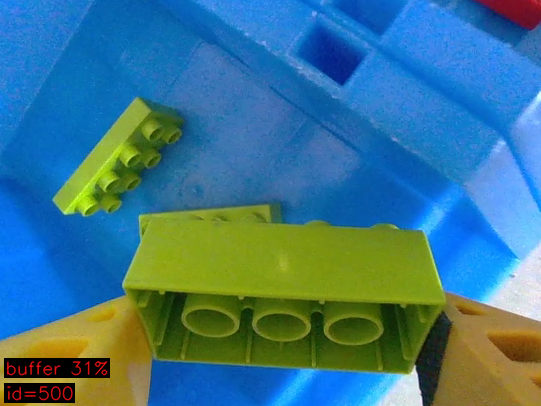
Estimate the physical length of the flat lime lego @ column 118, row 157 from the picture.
Looks like 6.4cm.

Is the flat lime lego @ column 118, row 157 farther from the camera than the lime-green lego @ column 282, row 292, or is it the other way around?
I'd go with the flat lime lego.

